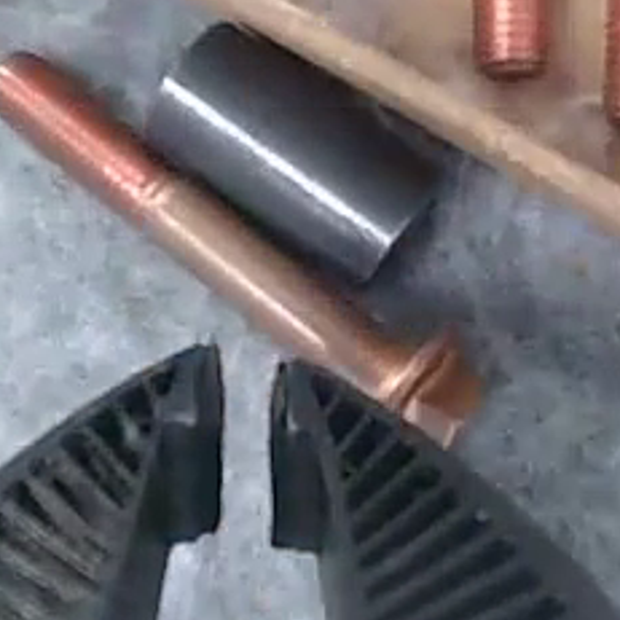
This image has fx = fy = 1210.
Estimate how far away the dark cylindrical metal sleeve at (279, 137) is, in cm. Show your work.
True span ≈ 3.5 cm
Edges: (177, 65), (407, 229)
Span in pixels = √((407 - 177)² + (229 - 65)²) = 282 px
Distance from the camera = focal length × true span / span in pixels = 1210 × 3.5 / 282 = 15.0 cm
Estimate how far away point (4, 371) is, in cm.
15.8
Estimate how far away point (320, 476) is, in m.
0.113
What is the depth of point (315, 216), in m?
0.147
